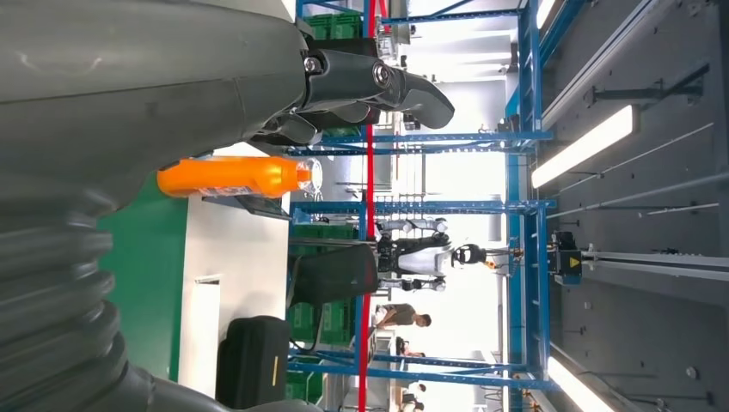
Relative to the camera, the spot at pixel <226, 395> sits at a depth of 38.9 in.
